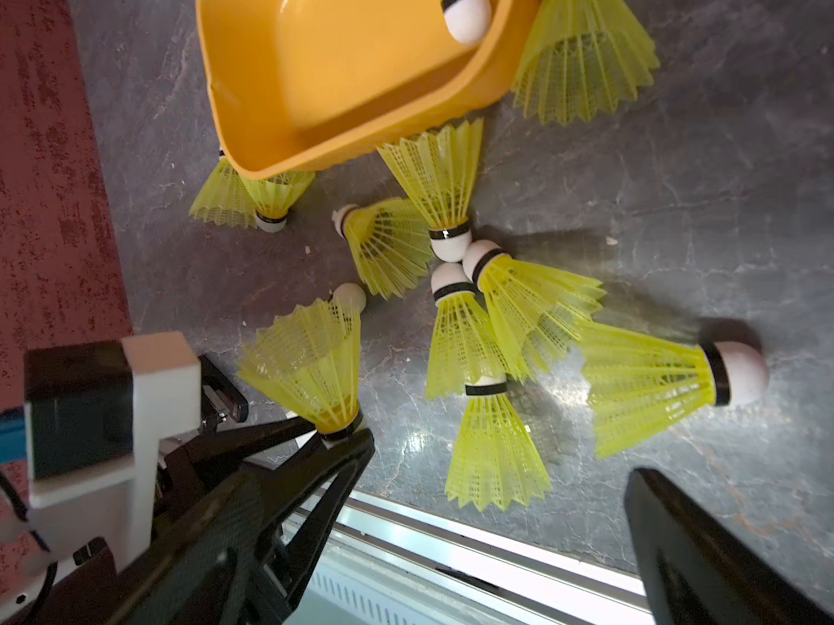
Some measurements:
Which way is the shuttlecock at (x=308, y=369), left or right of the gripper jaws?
It's left for the shuttlecock at (x=308, y=369).
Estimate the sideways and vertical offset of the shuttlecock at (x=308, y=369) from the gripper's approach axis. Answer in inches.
Aligning the claw with the shuttlecock at (x=308, y=369) in gripper coordinates takes 2.6 in to the left and 1.5 in down.
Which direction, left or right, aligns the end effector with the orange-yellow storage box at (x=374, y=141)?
Pretty sure it's left.
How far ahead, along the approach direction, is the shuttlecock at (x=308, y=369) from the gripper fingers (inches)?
About 3.5 in, forward only.
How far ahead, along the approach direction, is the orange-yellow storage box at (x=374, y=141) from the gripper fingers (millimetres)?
175 mm.
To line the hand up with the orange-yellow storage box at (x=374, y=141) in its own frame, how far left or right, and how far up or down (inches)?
Go 1.6 in to the left and 2.1 in up.
